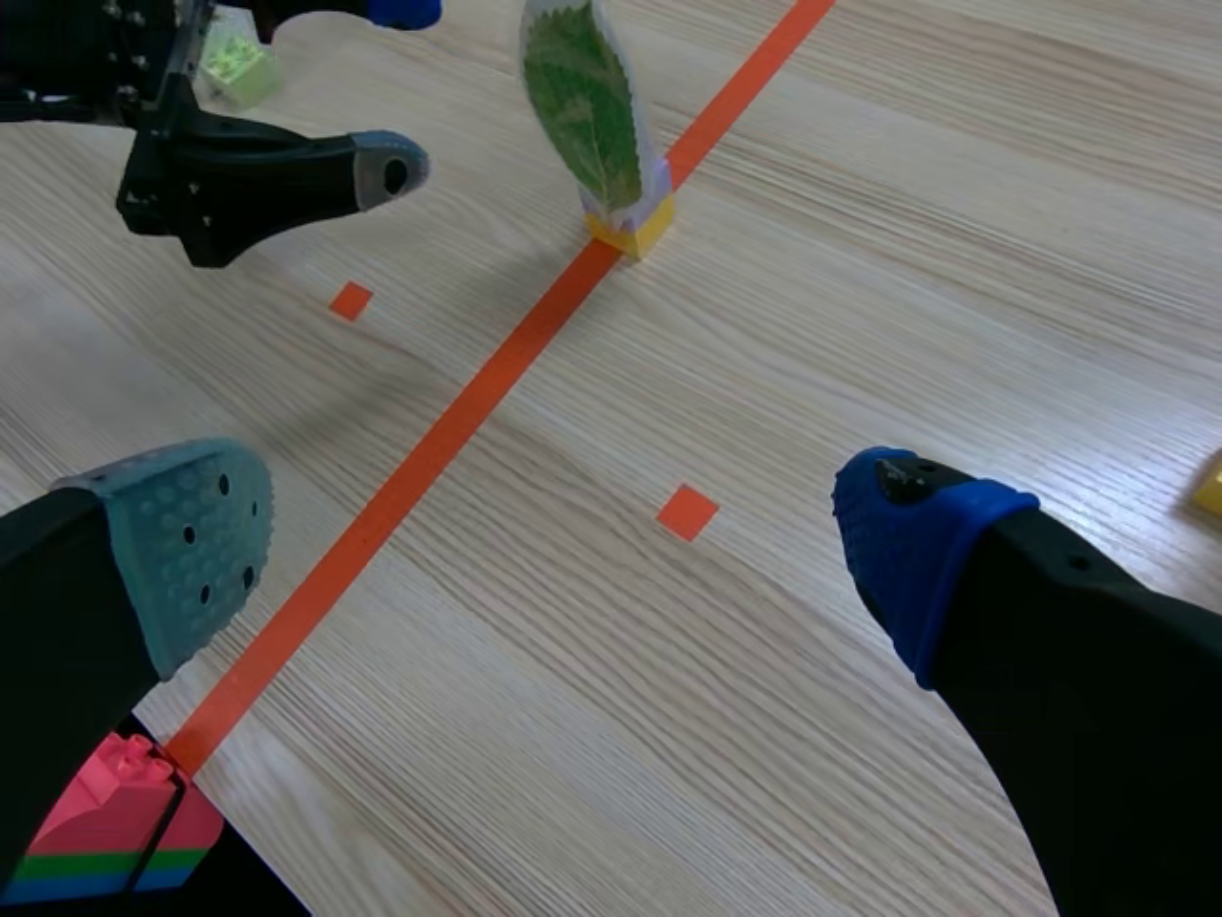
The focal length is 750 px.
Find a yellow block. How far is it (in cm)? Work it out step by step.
Location: (634, 243)
Edges: (599, 240), (672, 222)
Size in the image = √((672 − 599)² + (240 − 222)²) = 75 px
Actual size ≈ 3.8 cm
Distance from the camera = focal length × actual size ÷ size in the image = 750 × 3.8 ÷ 75 = 38.0 cm
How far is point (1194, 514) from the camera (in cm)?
28.1
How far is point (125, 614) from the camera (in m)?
0.090
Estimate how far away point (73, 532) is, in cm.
8.1
